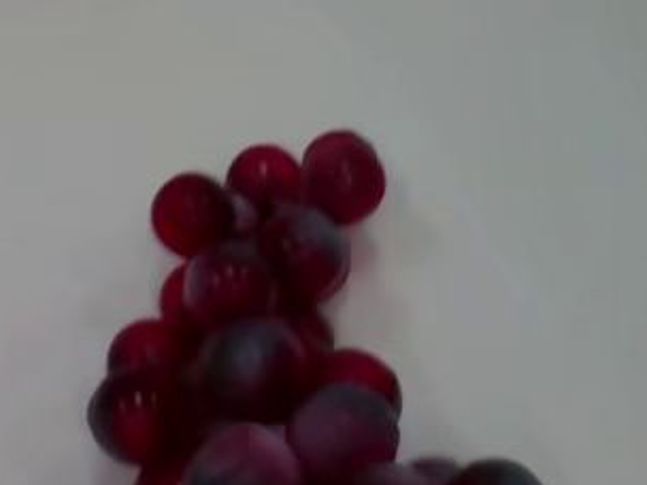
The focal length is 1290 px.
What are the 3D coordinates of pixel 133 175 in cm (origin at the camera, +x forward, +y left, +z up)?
(32.6, 4.8, 1.7)

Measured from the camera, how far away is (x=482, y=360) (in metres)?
0.287

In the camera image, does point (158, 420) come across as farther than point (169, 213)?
No

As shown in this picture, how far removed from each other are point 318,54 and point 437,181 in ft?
0.191

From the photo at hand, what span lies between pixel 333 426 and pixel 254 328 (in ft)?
0.097

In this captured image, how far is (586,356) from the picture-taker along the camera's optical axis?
0.947 ft

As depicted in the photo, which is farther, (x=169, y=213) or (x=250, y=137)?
(x=250, y=137)

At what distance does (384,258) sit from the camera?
12.12 inches

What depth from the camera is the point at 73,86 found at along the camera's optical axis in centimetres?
35.0

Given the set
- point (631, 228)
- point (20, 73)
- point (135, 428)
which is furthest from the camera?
point (20, 73)

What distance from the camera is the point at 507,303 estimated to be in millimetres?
299

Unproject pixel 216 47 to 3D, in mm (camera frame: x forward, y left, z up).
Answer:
(362, 30, 55)

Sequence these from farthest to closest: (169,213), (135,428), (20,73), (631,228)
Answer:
(20,73)
(631,228)
(169,213)
(135,428)

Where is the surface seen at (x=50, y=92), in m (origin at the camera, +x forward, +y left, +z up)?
(0.348, 0.075, 0.041)

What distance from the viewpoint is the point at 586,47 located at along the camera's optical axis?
1.187 ft

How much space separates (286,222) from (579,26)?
0.129 meters

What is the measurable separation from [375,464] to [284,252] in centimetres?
6.4

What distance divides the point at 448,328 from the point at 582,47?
10.8cm

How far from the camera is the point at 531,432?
275mm

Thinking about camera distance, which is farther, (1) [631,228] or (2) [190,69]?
(2) [190,69]

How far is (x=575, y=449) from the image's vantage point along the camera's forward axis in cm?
27.2

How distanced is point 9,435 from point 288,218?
75mm

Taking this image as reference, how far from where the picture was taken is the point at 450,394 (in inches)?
11.08
